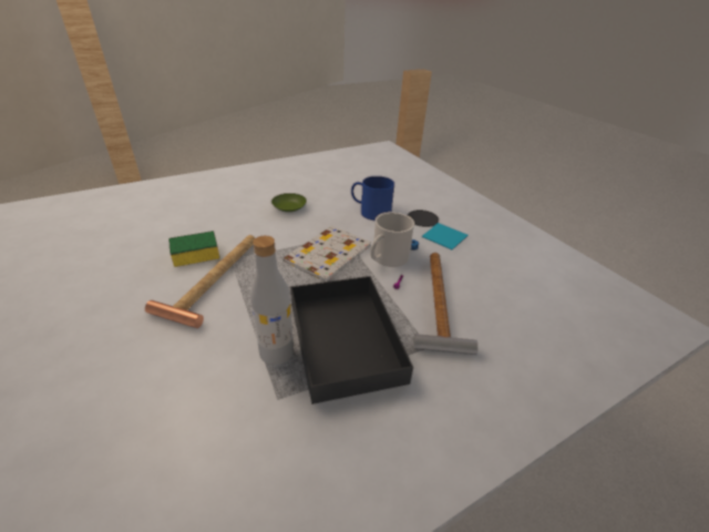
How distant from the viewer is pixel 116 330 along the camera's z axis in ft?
2.353

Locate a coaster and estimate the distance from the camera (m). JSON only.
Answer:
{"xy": [423, 217], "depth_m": 1.085}

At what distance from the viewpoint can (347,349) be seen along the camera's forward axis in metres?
0.699

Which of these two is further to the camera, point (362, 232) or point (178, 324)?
point (362, 232)

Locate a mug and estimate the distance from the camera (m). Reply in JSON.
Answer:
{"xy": [390, 242], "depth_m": 0.866}

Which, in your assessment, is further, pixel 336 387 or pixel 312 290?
pixel 312 290

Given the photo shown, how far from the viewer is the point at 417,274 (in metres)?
0.888

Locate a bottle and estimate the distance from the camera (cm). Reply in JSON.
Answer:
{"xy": [270, 305], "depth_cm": 58.9}

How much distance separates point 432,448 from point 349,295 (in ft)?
1.125

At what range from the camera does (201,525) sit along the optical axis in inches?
18.70

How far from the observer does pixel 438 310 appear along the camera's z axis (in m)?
0.760

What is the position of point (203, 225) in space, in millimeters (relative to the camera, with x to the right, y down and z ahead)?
(-388, -104, 1014)

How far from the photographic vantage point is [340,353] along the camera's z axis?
0.692 meters

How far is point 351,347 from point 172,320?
0.336 metres

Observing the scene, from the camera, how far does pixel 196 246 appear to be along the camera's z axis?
0.869 m

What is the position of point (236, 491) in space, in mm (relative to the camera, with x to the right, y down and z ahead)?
(-151, 289, 508)

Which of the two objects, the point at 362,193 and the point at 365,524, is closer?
the point at 365,524

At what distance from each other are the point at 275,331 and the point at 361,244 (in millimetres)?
393

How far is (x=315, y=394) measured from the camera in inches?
23.54

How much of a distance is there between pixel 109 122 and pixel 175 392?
2.203 m

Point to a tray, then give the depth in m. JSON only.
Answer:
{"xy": [347, 339], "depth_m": 0.718}
